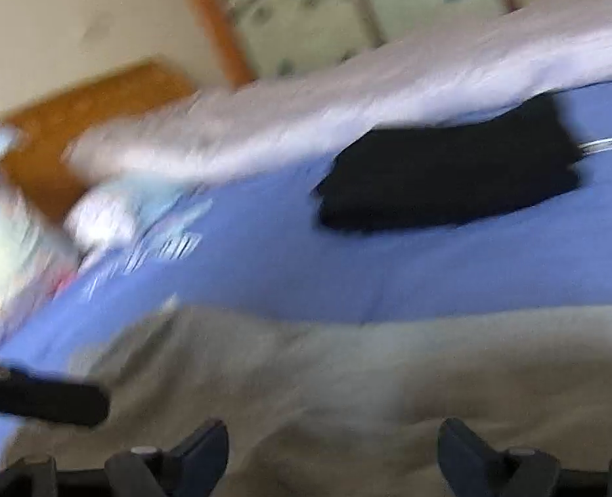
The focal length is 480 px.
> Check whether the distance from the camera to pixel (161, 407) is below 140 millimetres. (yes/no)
No
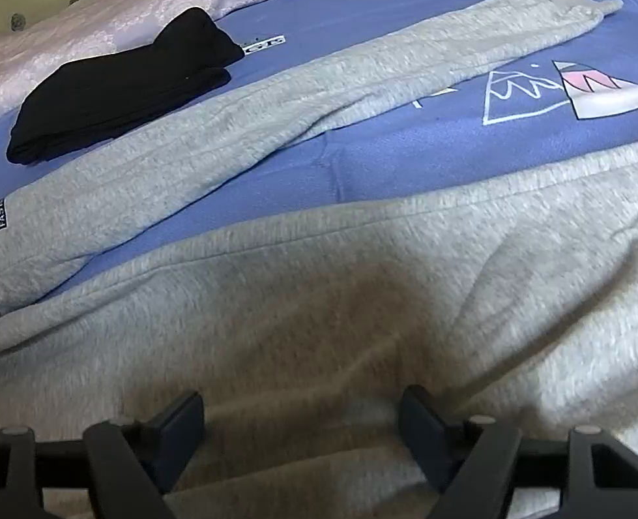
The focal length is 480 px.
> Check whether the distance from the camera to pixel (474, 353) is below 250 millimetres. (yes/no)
Yes
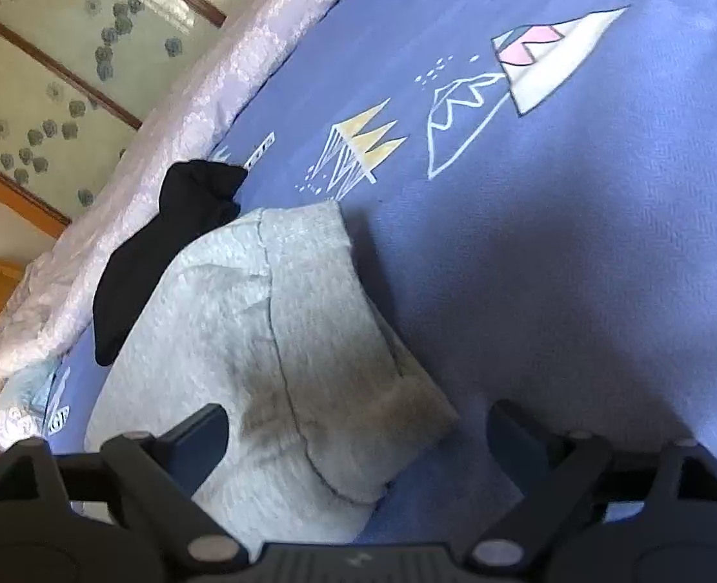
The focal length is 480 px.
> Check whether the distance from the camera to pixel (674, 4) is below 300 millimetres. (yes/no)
Yes
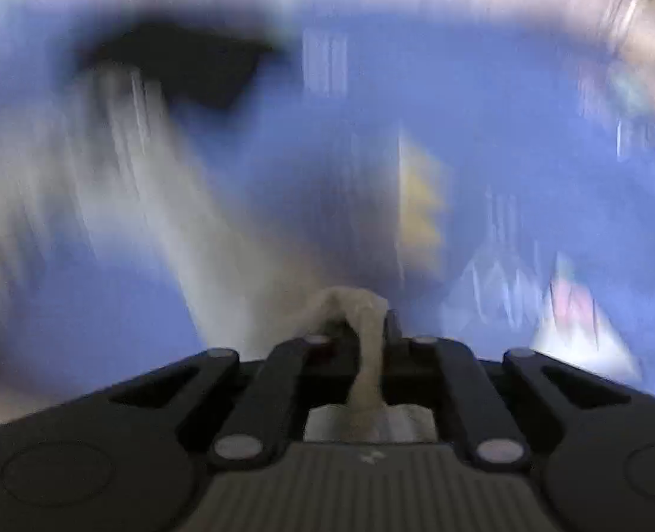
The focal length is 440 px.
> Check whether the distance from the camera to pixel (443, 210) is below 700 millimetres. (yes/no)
Yes
